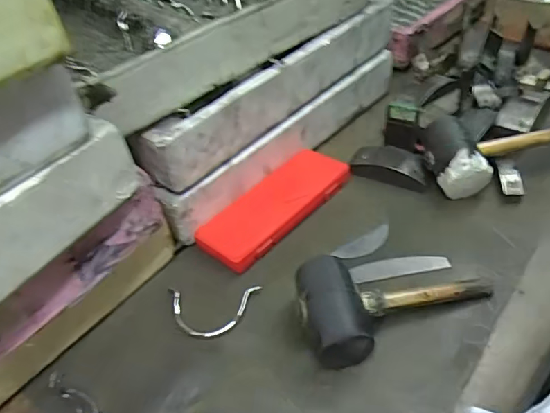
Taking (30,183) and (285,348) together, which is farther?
(285,348)

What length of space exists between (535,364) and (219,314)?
0.366 meters

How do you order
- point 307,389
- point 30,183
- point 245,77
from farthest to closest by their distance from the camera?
point 245,77 > point 307,389 > point 30,183

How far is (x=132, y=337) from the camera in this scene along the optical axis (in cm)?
60.1

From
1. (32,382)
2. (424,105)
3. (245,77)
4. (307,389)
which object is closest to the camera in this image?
(307,389)

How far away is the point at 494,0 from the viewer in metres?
1.060

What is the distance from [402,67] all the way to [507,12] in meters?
0.224

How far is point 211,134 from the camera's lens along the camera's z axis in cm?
62.5

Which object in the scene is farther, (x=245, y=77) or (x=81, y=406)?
(x=245, y=77)

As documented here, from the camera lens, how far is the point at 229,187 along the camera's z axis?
27.84 inches

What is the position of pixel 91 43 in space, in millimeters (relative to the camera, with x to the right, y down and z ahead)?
(-272, -241, 686)

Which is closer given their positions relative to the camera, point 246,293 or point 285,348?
point 285,348

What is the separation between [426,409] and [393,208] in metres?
0.310

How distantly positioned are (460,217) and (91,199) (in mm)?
507

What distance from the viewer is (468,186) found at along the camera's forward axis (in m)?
0.675

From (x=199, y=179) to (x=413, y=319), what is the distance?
1.098ft

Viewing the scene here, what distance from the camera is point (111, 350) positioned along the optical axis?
1.927 feet

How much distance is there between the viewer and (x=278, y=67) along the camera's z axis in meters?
0.688

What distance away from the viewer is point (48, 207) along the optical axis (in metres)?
0.434

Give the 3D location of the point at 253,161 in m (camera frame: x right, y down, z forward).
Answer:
(-0.034, -0.070, 0.718)

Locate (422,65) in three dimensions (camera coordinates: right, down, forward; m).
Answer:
(0.269, -0.256, 0.843)

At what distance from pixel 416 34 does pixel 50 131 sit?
0.780 m

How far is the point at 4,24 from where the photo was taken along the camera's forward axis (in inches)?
13.08
